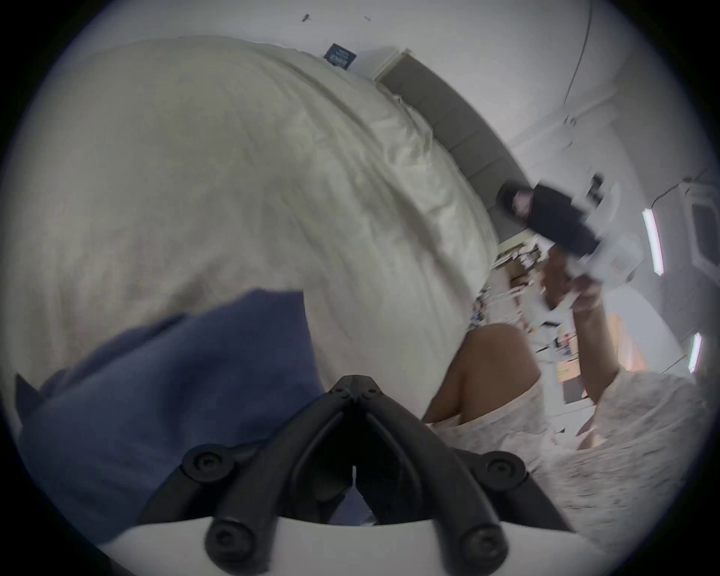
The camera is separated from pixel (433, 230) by 0.401 m.
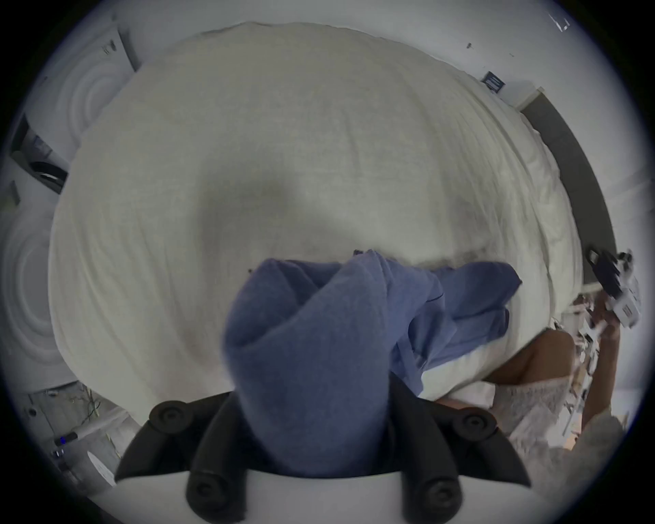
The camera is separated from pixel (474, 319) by 0.233 m.
